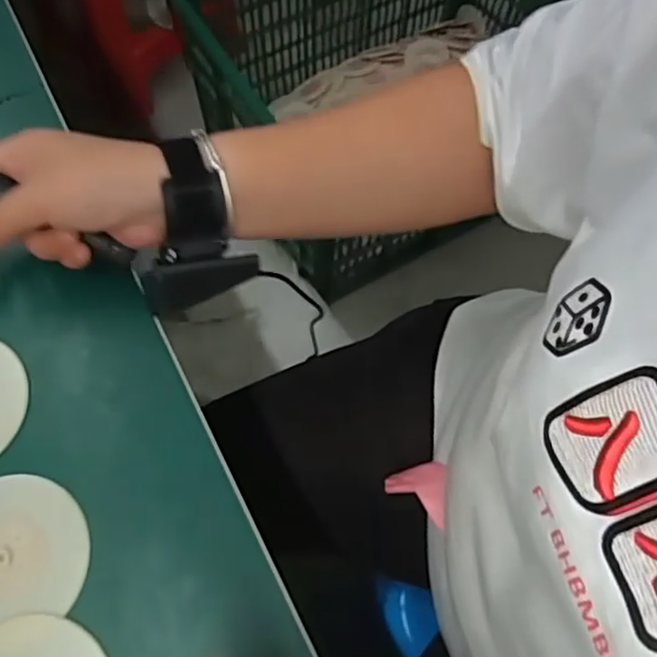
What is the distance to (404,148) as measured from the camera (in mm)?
395

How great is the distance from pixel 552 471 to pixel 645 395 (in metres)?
0.048

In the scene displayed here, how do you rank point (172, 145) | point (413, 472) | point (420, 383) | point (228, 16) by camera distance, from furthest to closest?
point (228, 16), point (420, 383), point (413, 472), point (172, 145)

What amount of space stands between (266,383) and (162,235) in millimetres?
285

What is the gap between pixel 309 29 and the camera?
122.3cm

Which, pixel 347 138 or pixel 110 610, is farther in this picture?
pixel 347 138

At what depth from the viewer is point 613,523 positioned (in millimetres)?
239

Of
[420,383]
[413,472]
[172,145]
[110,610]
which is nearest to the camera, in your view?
[110,610]

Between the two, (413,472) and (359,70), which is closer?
(413,472)

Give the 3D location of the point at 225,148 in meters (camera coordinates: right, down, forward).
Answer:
(-0.061, -0.105, 0.367)

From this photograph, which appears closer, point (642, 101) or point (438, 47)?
point (642, 101)

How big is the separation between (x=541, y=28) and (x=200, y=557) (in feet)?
1.096

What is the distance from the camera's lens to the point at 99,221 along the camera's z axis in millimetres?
357

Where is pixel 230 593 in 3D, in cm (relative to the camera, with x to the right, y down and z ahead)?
(-5.3, 13.7, 34.2)

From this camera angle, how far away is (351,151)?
0.388m

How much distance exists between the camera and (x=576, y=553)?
25.0 cm

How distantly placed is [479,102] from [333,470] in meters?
0.324

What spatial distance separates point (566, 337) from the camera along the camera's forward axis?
0.263 m

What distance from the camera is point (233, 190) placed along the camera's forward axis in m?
0.375

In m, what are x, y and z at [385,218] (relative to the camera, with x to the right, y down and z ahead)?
(0.034, -0.072, 0.418)

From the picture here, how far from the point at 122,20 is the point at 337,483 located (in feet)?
3.439

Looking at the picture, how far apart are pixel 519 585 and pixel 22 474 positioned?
265 mm

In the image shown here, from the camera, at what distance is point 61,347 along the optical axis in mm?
395
